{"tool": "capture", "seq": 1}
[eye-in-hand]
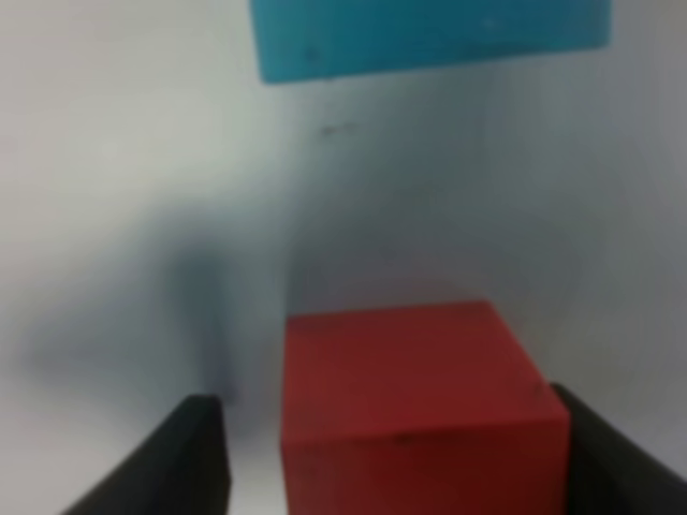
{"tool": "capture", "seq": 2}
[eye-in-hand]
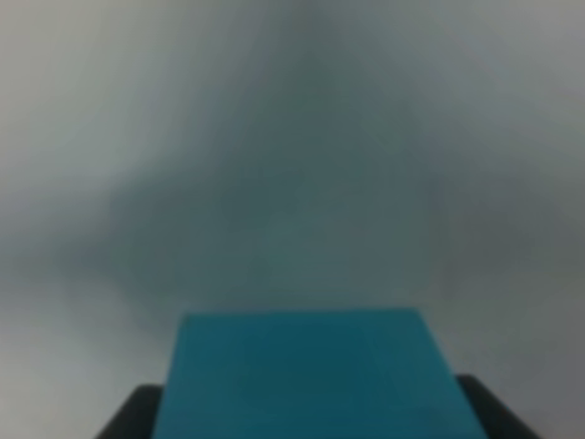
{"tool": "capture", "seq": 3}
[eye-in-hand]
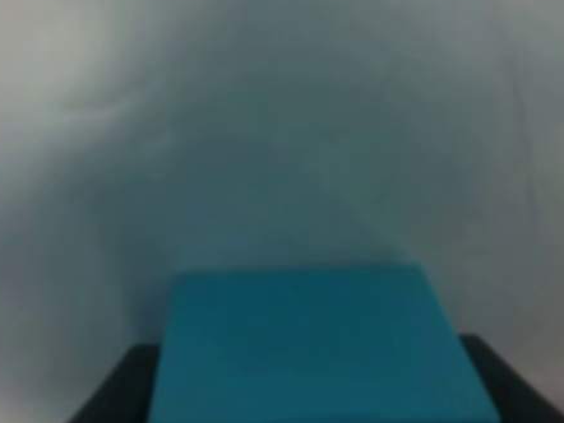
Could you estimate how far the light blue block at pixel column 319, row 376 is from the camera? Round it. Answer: Roughly 4 inches.
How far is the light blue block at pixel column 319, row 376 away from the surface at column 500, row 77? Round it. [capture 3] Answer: Roughly 2 inches.
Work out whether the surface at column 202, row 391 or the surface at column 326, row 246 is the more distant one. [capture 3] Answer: The surface at column 326, row 246.
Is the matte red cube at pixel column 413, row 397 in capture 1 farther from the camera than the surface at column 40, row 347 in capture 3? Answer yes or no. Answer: No.
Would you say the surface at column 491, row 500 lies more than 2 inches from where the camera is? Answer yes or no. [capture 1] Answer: Yes.
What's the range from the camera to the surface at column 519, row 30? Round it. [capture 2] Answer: Roughly 7 inches.
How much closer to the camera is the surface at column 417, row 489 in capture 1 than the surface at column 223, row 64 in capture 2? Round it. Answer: 3 inches.
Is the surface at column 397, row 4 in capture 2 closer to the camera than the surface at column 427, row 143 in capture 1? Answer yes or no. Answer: No.
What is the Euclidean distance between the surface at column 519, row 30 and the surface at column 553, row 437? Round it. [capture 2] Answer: Roughly 4 inches.
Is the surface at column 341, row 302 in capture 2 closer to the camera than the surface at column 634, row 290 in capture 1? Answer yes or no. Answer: No.
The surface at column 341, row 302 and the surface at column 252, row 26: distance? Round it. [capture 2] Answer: Roughly 3 inches.
